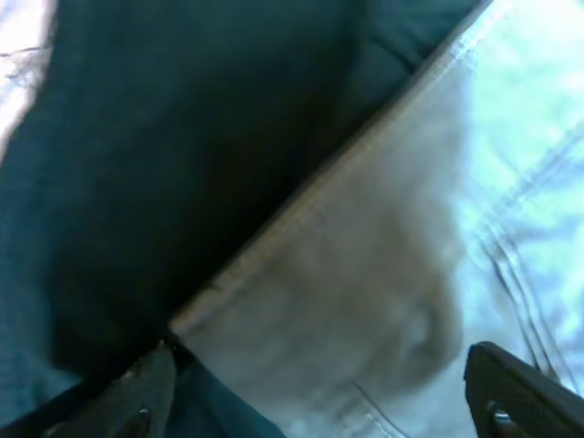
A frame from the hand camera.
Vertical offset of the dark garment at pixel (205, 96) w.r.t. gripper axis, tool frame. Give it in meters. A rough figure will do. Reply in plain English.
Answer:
Roughly 0.06 m up.
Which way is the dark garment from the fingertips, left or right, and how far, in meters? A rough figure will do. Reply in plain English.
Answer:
About 0.03 m to the left, I think.
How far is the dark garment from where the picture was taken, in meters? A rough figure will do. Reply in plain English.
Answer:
Roughly 0.09 m.
